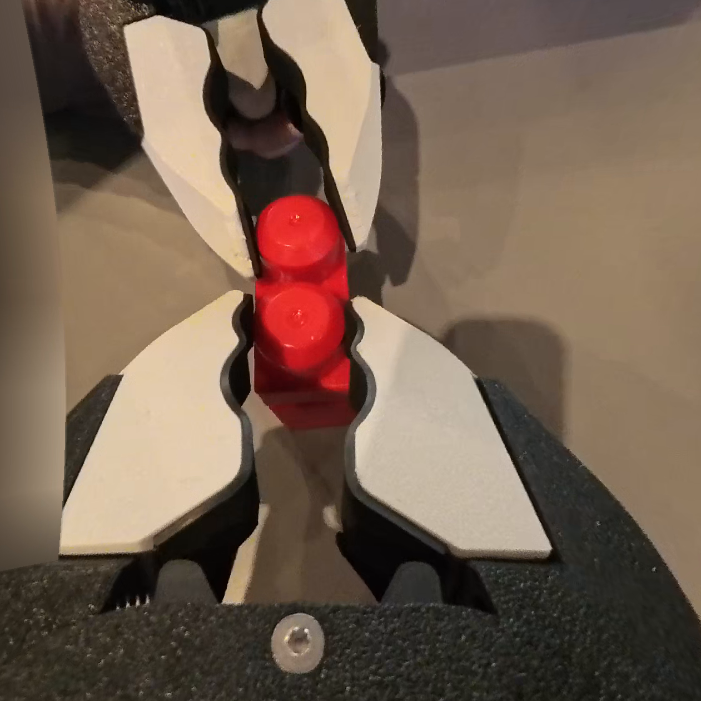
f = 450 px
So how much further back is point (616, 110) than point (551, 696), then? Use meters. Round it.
0.19
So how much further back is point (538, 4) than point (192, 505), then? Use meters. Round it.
0.21
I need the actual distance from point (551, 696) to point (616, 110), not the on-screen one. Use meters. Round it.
0.27
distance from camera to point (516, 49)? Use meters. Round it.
0.26
